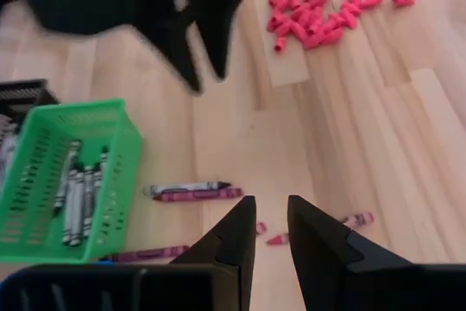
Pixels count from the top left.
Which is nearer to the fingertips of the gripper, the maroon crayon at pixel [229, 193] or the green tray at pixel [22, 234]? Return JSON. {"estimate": "maroon crayon"}
